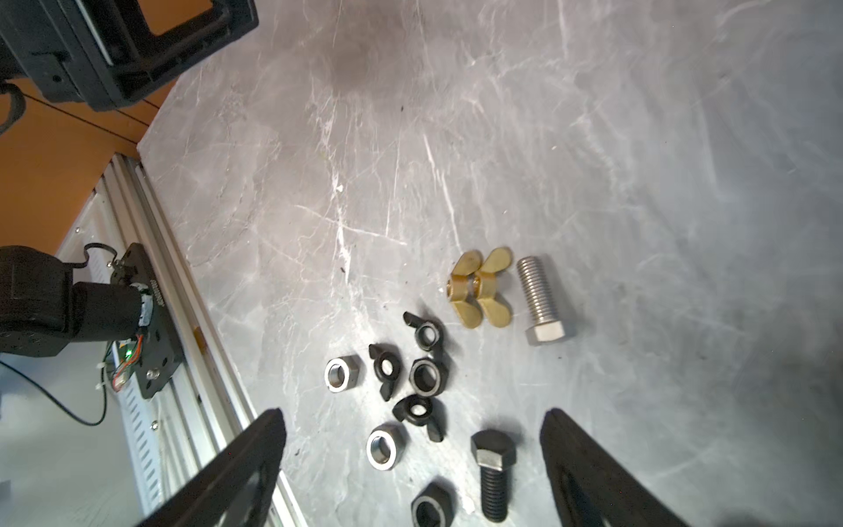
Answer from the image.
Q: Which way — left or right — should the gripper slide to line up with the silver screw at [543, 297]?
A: Right
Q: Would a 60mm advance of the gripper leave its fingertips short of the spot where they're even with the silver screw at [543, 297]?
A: Yep
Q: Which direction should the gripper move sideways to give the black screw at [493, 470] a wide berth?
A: Left
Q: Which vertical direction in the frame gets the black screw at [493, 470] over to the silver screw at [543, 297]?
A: Up
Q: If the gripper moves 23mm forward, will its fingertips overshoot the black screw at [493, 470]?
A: Nope
